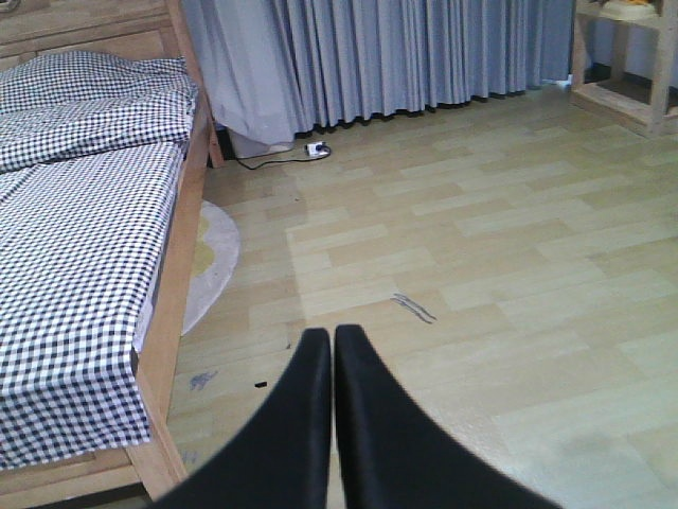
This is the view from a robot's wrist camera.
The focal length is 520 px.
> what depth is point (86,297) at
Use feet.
about 3.2 ft
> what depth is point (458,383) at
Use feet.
about 4.3 ft
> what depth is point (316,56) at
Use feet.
about 9.4 ft
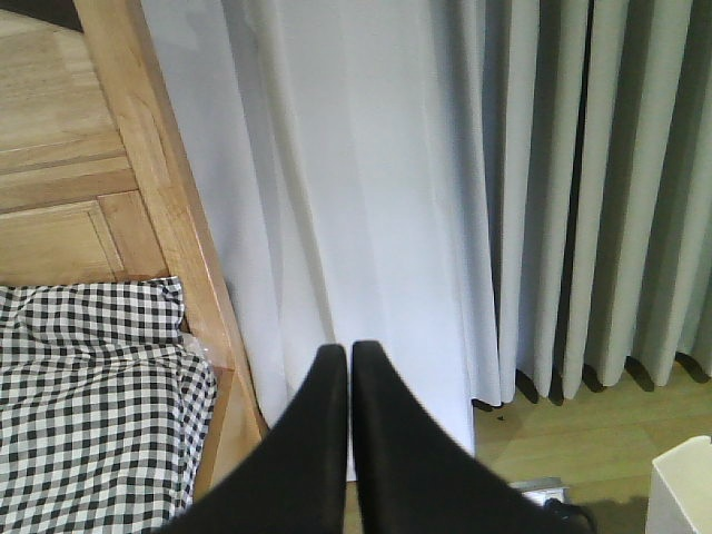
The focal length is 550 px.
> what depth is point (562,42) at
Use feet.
about 3.0 ft
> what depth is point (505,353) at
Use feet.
about 3.9 ft
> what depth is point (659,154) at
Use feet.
about 3.3 ft
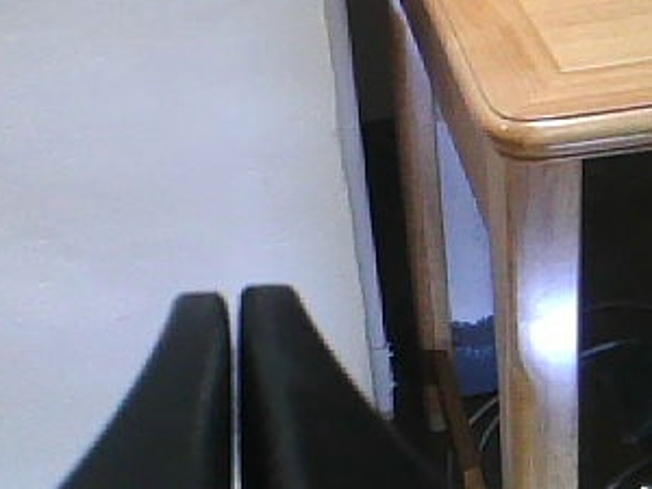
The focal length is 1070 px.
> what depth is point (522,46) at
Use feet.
about 1.9 ft
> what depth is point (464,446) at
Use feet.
about 3.9 ft
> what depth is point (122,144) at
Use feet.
about 2.7 ft
